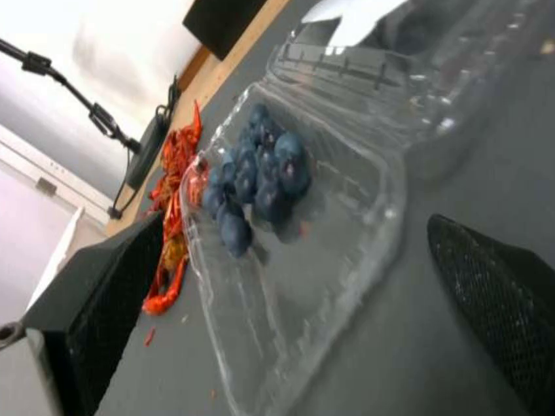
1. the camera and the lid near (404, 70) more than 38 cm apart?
No
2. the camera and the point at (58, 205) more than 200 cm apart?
No
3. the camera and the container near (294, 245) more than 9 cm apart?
Yes
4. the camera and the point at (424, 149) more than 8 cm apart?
Yes
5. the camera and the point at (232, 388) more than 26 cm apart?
No
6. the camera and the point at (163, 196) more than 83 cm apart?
No
